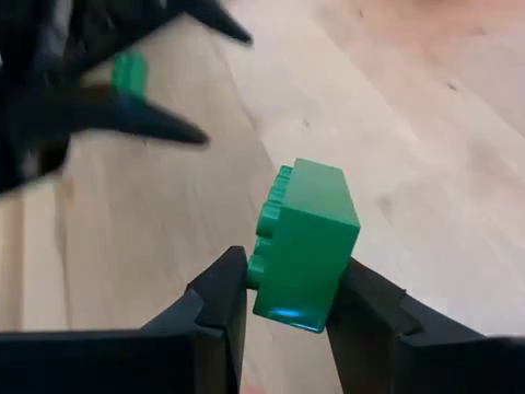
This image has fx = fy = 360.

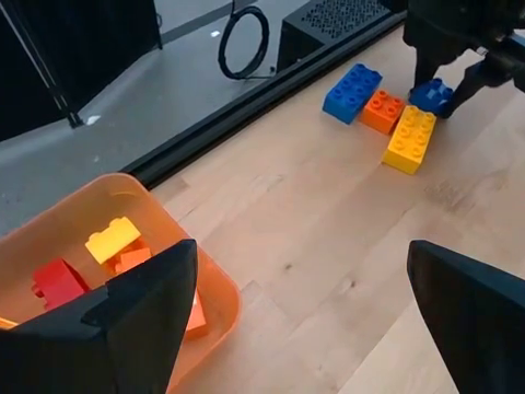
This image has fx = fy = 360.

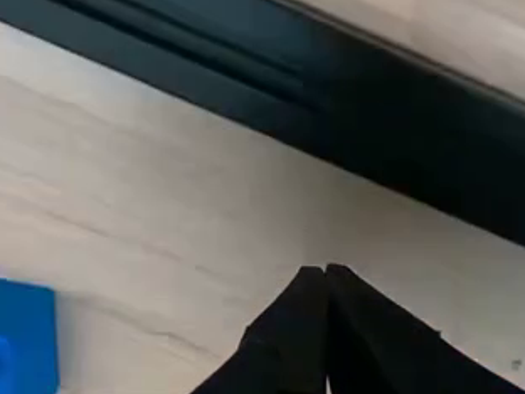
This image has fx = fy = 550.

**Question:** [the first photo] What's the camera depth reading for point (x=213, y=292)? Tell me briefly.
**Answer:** The range from the camera to point (x=213, y=292) is 7.3 centimetres.

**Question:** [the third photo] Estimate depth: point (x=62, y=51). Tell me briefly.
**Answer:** Looking through the camera, point (x=62, y=51) is about 10.5 centimetres away.

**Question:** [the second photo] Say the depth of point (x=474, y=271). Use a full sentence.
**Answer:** Seen from the camera, point (x=474, y=271) lies at a depth of 8.0 centimetres.

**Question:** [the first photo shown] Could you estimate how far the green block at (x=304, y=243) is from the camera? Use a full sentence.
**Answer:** The image puts the green block at (x=304, y=243) at a depth of 8.4 centimetres.

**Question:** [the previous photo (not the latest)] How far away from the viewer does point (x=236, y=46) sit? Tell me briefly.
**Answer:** Judging by eye, point (x=236, y=46) is 156.0 centimetres from the camera.

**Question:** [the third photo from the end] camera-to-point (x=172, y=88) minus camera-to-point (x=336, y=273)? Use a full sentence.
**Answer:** The distance from the camera to point (x=172, y=88) minus the distance to point (x=336, y=273) comes out to 26.3 centimetres.

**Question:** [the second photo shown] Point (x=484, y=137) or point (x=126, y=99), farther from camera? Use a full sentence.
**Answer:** Between point (x=484, y=137) and point (x=126, y=99), the greater distance from the camera belongs to point (x=126, y=99).

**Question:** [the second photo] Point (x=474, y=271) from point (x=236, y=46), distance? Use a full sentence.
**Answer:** The segment joining point (x=474, y=271) and point (x=236, y=46) has a length of 163.5 centimetres.

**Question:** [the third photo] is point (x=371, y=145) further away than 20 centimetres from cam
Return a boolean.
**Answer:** False

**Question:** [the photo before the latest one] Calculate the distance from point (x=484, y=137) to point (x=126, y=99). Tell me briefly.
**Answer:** distance from point (x=484, y=137) to point (x=126, y=99) is roughly 134.7 centimetres

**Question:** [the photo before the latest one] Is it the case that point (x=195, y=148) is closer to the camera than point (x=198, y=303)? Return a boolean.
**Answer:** False

